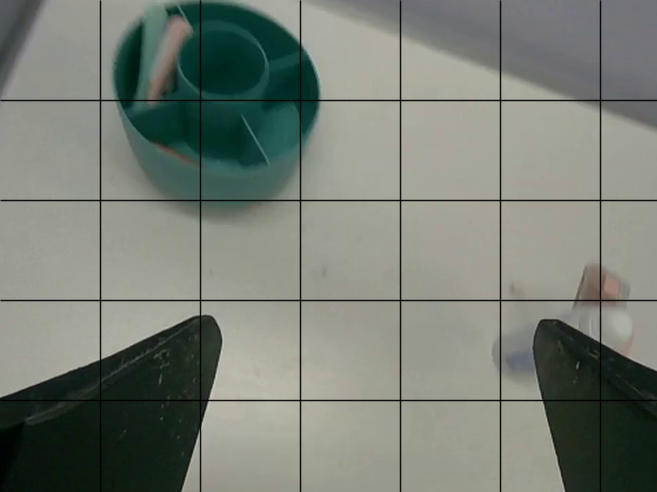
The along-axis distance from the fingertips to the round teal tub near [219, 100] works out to 24.0 cm.
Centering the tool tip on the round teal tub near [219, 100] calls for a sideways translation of 11.9 cm to the left.
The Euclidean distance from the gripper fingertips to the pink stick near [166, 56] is 34.8 cm.
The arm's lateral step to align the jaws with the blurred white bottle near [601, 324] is 15.0 cm to the right.
